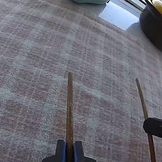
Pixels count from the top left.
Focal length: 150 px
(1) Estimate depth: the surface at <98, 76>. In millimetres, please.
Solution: The surface at <98, 76> has a depth from the camera of 204 millimetres.
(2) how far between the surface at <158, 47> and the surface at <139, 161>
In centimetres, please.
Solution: The surface at <139, 161> lies at a distance from the surface at <158, 47> of about 30.6 centimetres.
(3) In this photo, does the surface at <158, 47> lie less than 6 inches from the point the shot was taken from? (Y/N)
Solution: N.
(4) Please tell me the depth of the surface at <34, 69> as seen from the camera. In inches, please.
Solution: In camera coordinates, the surface at <34, 69> has a depth of 6.6 inches.
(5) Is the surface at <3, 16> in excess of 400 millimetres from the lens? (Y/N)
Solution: N.
